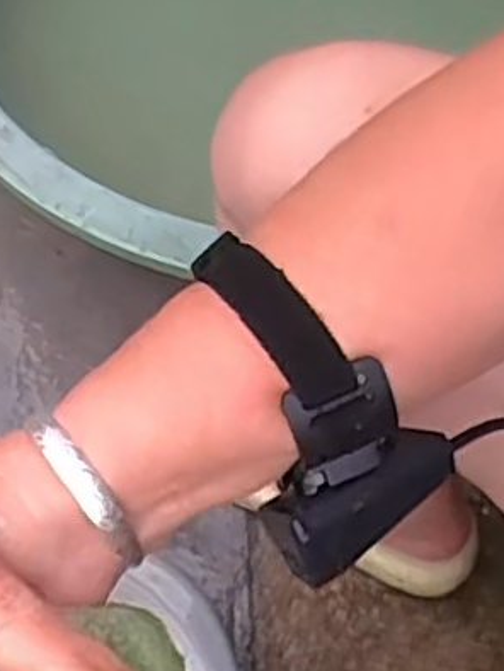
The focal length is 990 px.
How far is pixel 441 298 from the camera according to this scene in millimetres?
329

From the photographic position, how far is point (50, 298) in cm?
91.0

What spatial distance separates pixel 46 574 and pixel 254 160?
0.186 meters

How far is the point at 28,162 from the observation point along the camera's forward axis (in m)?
0.725

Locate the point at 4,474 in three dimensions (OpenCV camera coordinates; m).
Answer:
(-0.077, 0.043, 0.310)

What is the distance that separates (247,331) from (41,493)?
8.2cm

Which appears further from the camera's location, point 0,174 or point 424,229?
point 0,174

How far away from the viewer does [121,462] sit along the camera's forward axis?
0.315 metres

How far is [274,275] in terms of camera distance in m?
0.329

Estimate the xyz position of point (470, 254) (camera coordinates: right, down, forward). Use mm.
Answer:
(70, -27, 323)

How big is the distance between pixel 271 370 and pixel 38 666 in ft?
0.364

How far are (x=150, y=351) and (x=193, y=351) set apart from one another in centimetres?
1.5

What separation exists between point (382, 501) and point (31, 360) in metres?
0.548

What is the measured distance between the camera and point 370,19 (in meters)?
1.216

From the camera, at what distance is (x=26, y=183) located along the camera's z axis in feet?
2.364

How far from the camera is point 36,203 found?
726mm

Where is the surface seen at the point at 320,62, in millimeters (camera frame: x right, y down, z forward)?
(30, -116, 414)

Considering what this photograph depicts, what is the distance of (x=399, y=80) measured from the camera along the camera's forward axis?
39.7cm

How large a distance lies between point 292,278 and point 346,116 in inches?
3.99
